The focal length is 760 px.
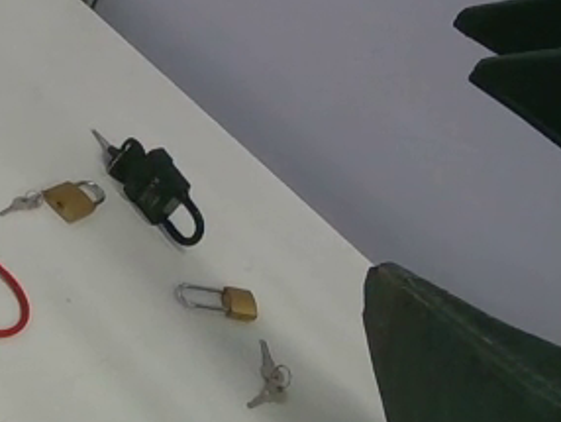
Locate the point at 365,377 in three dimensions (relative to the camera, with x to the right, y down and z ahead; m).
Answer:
(0.072, 0.146, 0.698)

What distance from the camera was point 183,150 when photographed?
822mm

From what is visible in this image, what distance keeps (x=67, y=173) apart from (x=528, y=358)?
624 mm

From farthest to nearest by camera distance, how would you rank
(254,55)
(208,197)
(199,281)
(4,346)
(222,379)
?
(254,55) > (208,197) > (199,281) > (222,379) > (4,346)

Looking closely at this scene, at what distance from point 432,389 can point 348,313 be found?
0.65 m

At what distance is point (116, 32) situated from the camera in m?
0.99

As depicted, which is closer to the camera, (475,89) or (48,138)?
(48,138)

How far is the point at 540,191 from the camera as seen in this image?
821 millimetres

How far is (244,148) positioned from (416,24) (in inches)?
10.16

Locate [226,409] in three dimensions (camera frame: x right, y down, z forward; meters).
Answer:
(-0.042, 0.151, 0.589)

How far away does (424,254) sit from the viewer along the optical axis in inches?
35.22

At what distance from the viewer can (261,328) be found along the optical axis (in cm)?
68.0

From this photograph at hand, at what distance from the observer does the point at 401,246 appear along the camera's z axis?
905mm

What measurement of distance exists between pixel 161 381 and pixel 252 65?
468mm

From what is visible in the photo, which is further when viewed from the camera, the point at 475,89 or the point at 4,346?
the point at 475,89

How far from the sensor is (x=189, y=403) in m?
0.57

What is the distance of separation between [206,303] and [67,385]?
0.554ft

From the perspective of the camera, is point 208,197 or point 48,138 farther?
point 208,197

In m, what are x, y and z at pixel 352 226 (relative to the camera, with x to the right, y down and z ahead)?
(0.080, 0.018, 0.925)

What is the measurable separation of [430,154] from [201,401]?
1.348 ft

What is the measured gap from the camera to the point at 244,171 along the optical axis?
0.85 meters

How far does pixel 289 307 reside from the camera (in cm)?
72.2

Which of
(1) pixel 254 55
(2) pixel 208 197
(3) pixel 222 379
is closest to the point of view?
(3) pixel 222 379
